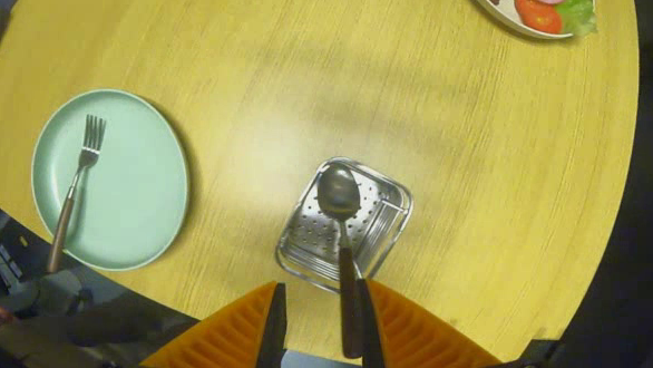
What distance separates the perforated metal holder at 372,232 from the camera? 35.2 cm.
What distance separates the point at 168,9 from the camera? 35.7 cm.
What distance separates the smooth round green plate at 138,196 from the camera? 34.9 cm.
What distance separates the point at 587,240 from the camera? 35.5 cm.
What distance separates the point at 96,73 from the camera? 35.4 cm.
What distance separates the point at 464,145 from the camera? 35.7 cm.
